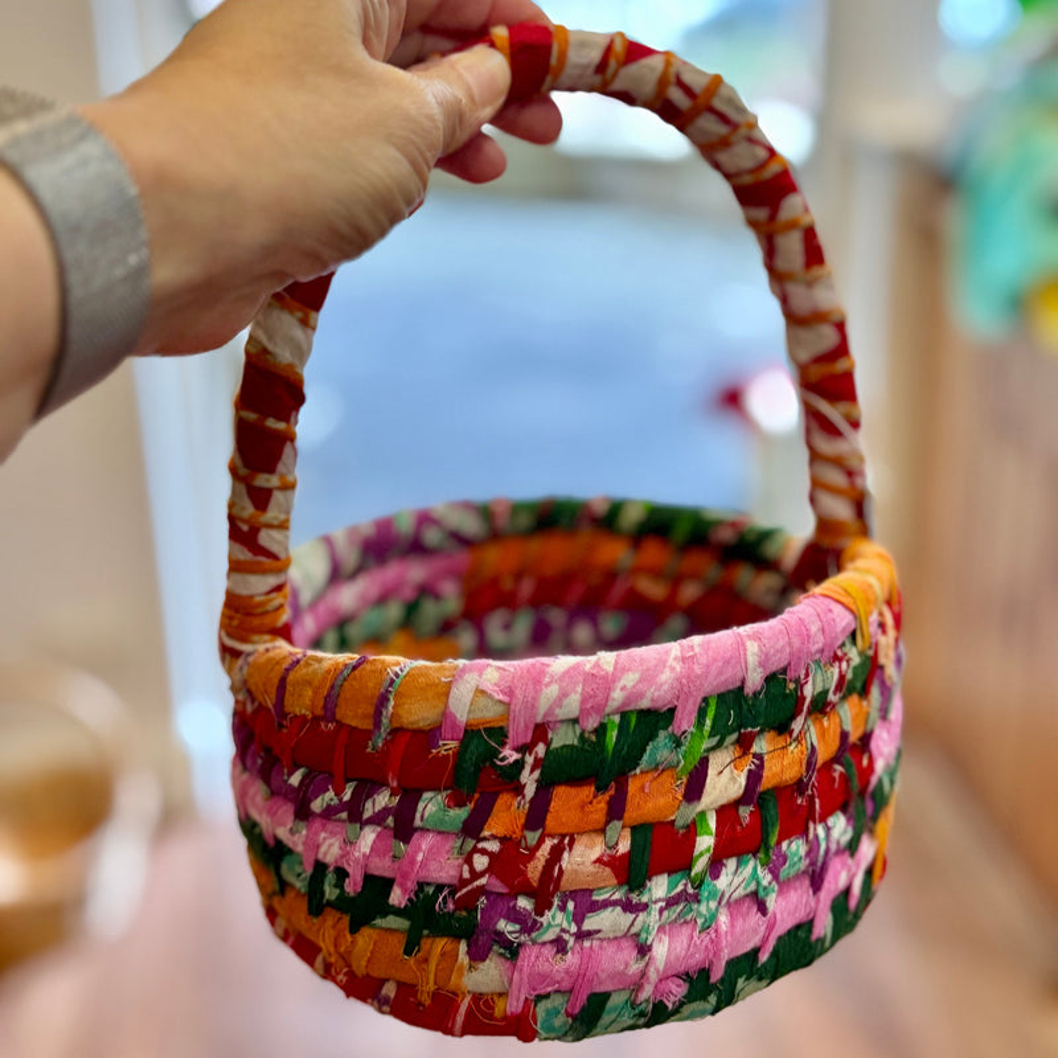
Question: Find the distance between the basket rim and the camera.
Answer: 0.509 m

Question: 0.13 m of clearance, enough for the coiled fabric basket seen at 586,701? Return a boolean.
Answer: false

Question: width of the basket handle?
Answer: 0.195 m

Question: what length is the basket rim
Answer: 0.183 m

Question: At what distance from the camera does the basket handle appear?
Answer: 0.624 m

Question: Please tell me the depth of the coiled fabric basket seen at 586,701 as seen from the camera.
Answer: 0.509 m

Question: What's the real length of the coiled fabric basket seen at 586,701, longest dimension?
Answer: 0.282 m

